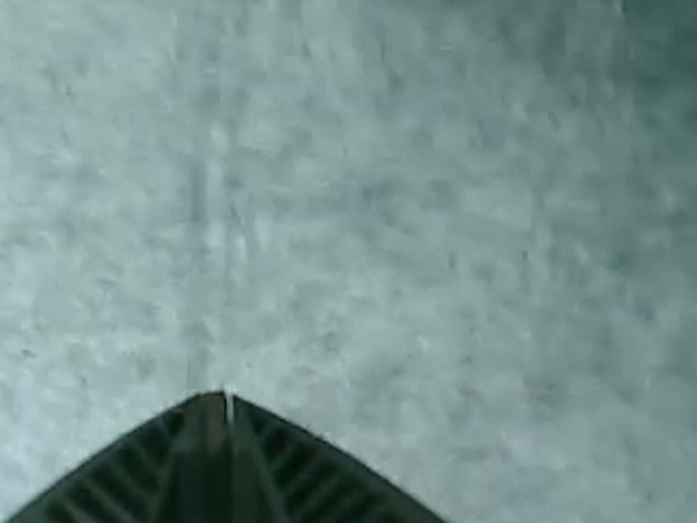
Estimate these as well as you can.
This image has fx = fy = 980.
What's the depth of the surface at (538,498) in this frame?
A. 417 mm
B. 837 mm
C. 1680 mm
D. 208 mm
D

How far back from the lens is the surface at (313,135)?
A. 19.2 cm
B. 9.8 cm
A

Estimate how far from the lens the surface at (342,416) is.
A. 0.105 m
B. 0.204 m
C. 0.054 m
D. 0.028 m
B

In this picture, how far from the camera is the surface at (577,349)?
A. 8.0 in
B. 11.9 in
A

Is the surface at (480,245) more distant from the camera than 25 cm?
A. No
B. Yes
A

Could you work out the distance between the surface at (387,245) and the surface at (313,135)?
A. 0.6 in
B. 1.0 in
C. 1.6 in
B

